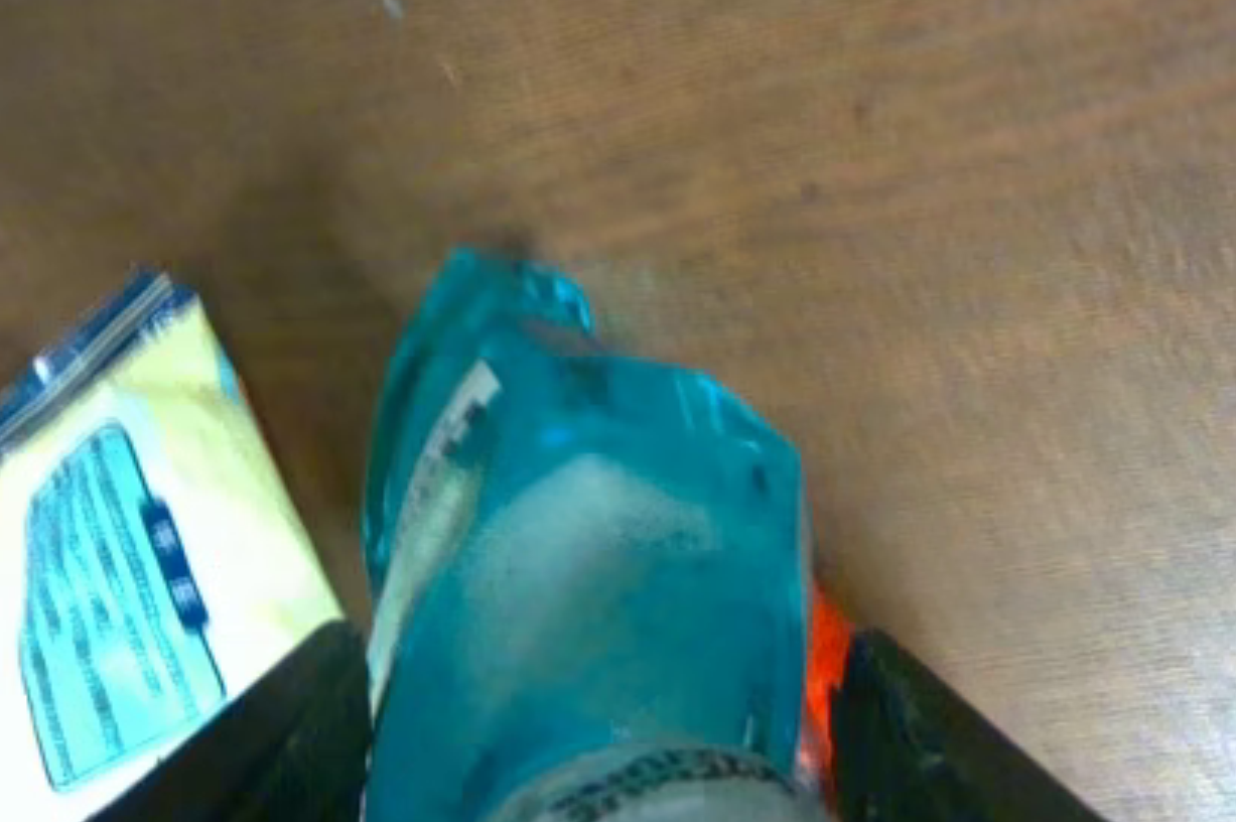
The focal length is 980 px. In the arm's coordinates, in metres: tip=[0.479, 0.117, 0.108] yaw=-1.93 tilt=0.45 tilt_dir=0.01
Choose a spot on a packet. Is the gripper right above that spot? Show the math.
Packet: at (80, 581)
Spot straight below the gripper: (695, 479)
Offset right in the picture ≈ -0.109 m
Offset up in the picture ≈ -0.015 m
Picture right, in the arm's axes = (cos(yaw), sin(yaw)) = (cos(-1.93), sin(-1.93)) = (-0.352, -0.936)
Picture up, in the arm's axes = (-sin(yaw), cos(yaw)) = (0.936, -0.352)
Move = offset right · picture right + offset up · picture up = -0.109 · (-0.352, -0.936) + (-0.015) · (0.936, -0.352) = (0.024, 0.107) m
Target = tip + move = (0.479, 0.117) + (0.024, 0.107) = (0.503, 0.224) m
Distance to move = √(0.024² + 0.107²) = 0.110 m
Lined up (within 0.02 m)? 0.110 ≥ 0.02, so no
